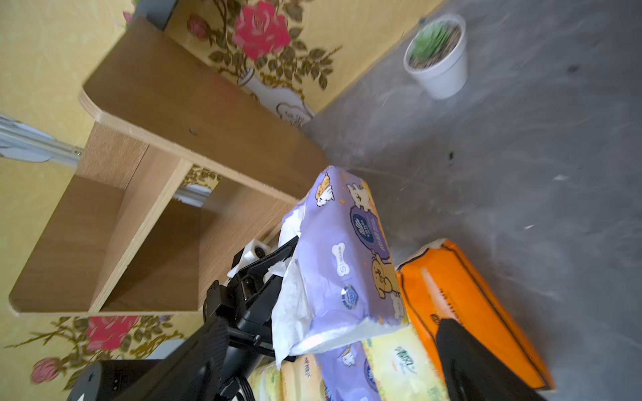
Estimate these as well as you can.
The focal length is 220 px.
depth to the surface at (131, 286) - 38.7 cm
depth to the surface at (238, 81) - 58.0 cm
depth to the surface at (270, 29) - 50.5 cm
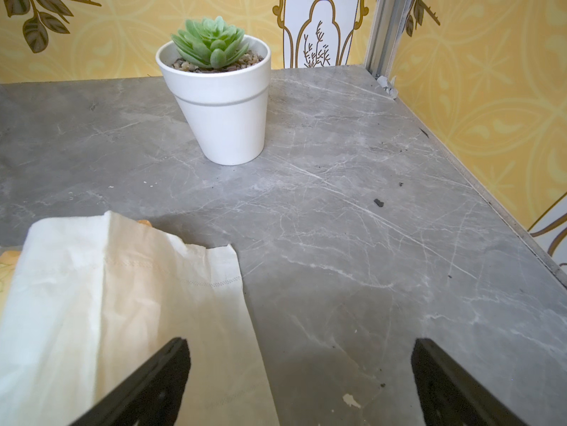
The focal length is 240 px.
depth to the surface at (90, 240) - 12.4 cm
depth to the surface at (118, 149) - 27.0 cm
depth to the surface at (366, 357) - 14.5 cm
